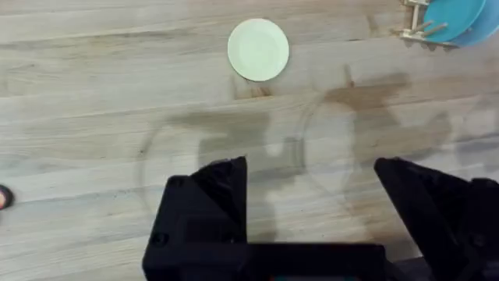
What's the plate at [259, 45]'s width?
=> Around 0.114 m across.
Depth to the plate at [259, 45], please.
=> Estimated at 0.530 m.
